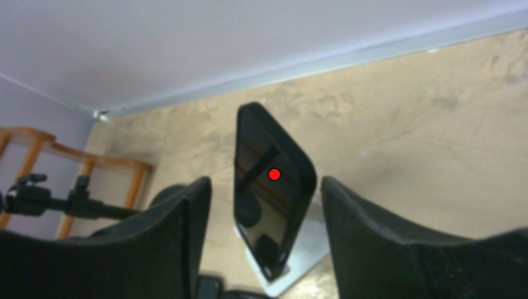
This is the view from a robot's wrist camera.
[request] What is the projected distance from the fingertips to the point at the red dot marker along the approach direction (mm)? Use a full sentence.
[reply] For the fingertips to be even with the point at the red dot marker, the arm must advance 10 mm.
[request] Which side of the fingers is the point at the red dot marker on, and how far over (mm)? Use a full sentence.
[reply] With respect to the gripper tips, the lateral displacement of the point at the red dot marker is 5 mm right.
